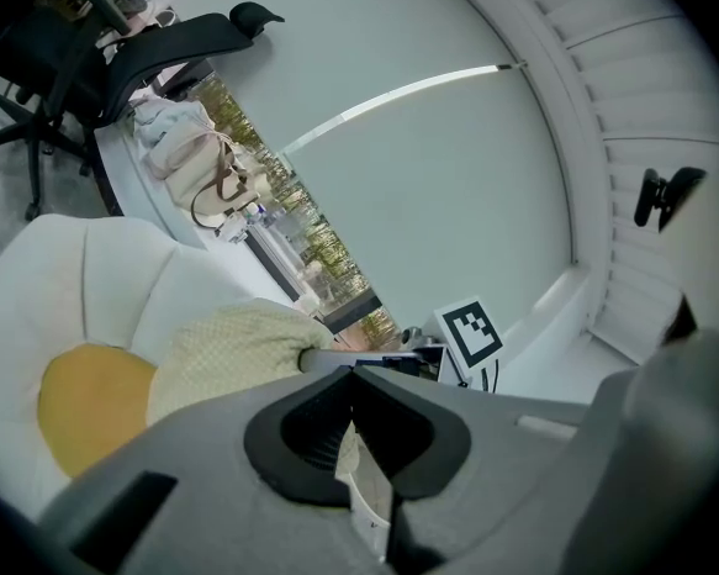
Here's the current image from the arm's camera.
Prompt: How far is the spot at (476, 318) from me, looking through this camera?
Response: Around 6.5 inches.

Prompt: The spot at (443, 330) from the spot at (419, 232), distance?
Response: Close to 31.7 inches.

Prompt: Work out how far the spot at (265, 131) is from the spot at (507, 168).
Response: Approximately 51.0 inches.

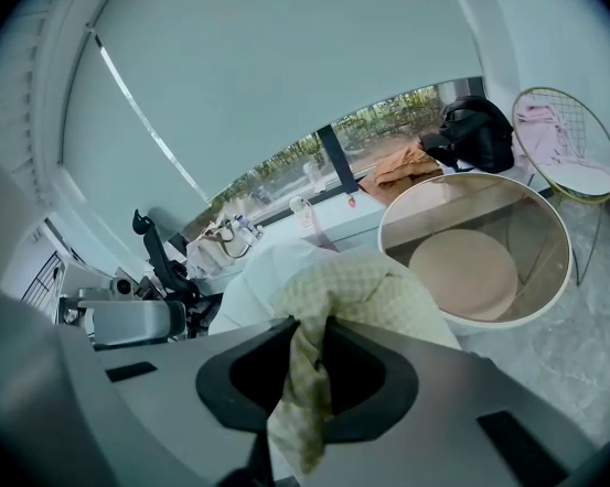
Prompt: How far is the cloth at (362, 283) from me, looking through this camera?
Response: Around 4.2 inches.

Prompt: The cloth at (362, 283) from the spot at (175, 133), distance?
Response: Close to 46.5 inches.

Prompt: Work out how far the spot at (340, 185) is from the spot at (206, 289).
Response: Approximately 59.8 inches.

